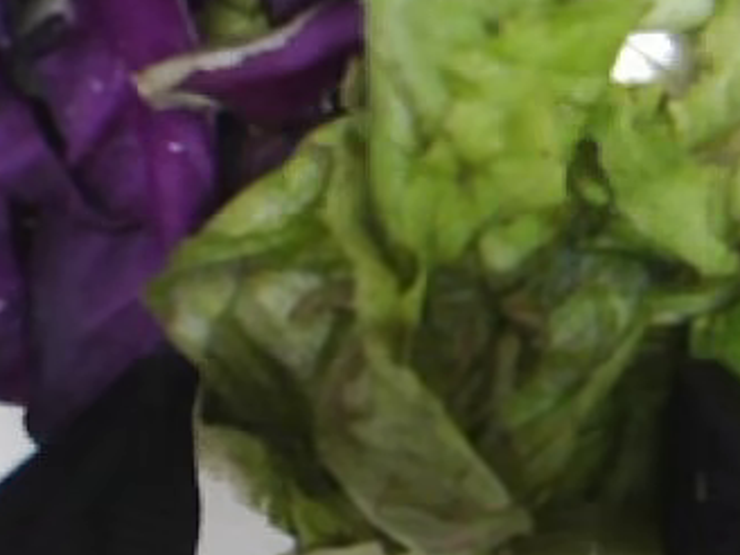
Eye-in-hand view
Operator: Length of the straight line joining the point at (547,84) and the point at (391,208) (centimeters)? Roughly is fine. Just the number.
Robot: 2
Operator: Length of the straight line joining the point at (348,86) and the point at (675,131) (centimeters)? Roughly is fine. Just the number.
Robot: 4
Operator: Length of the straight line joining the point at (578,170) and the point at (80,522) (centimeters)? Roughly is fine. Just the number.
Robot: 6
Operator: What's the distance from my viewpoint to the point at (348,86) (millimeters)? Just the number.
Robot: 121
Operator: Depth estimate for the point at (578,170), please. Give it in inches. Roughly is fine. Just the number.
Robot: 5
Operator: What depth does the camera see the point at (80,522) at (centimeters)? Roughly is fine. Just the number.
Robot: 10
